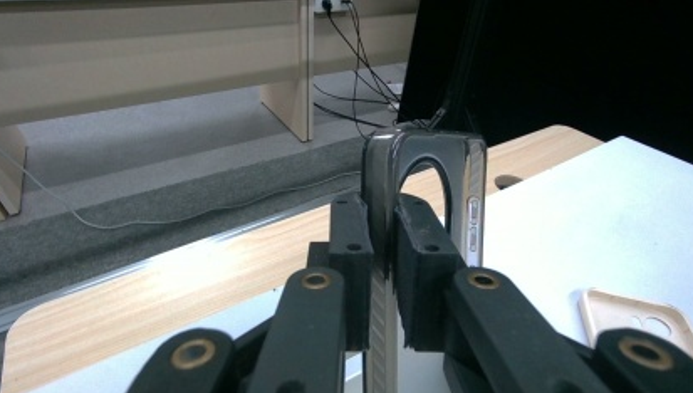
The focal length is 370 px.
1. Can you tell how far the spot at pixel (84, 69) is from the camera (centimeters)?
119.6 cm.
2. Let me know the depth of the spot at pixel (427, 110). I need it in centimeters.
157.8 cm.
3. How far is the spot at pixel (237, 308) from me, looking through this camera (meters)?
0.296 m.
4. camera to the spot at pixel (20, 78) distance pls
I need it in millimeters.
1130 mm.
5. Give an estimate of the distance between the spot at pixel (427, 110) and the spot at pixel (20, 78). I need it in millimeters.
1435 mm.
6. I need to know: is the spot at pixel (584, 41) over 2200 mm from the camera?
No.
